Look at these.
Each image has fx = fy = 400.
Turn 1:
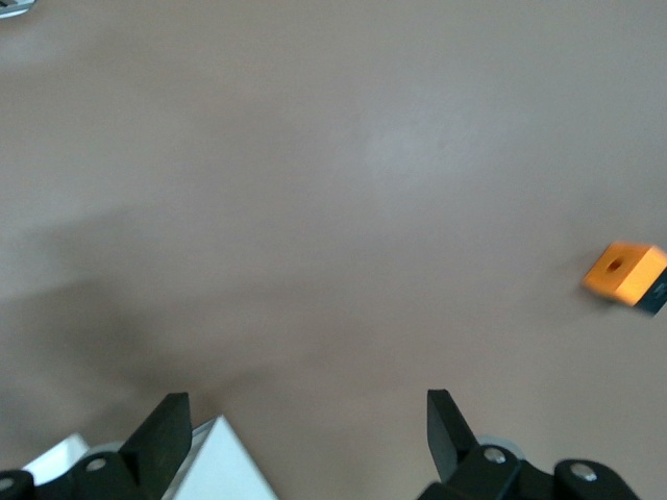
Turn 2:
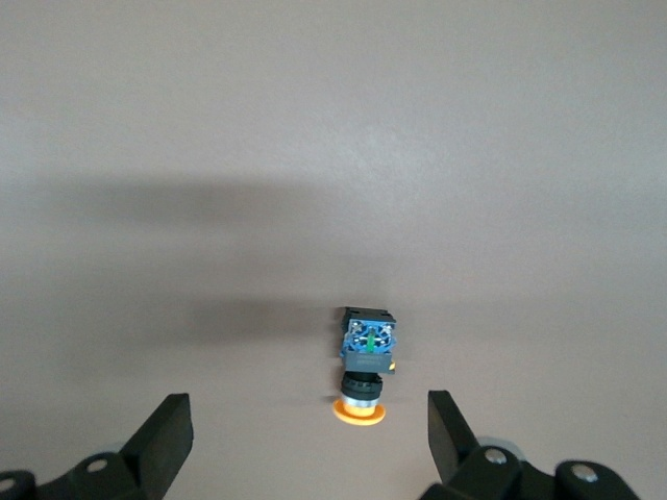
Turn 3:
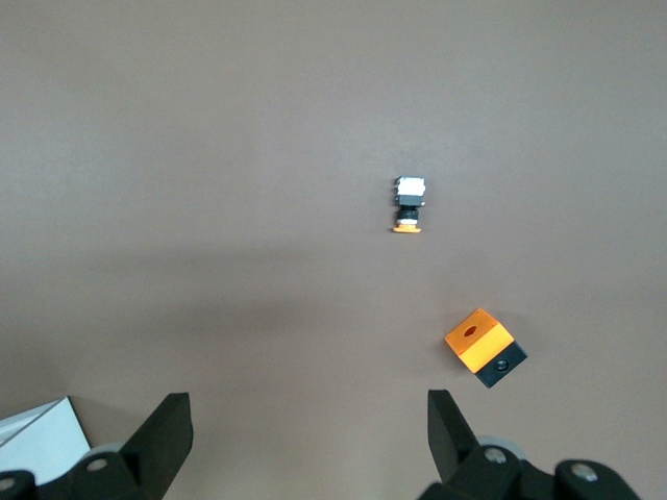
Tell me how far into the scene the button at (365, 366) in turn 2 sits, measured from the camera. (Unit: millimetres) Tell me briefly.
Close to 272 mm.
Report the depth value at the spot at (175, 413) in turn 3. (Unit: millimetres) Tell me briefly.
137 mm.
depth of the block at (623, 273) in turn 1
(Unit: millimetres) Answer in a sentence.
It's about 536 mm away.
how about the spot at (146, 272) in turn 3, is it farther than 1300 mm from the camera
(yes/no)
no
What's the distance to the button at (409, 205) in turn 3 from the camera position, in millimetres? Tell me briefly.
Estimated at 565 mm.
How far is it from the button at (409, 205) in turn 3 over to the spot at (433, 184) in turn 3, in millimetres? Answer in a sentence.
I get 49 mm.
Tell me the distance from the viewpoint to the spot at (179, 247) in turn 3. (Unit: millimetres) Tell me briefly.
Roughly 587 mm.
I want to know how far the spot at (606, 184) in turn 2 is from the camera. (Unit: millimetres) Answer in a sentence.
It's 294 mm away.
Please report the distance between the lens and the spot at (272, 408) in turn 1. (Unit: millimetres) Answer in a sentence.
Its depth is about 620 mm.
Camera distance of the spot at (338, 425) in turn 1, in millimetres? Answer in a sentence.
That's 623 mm.
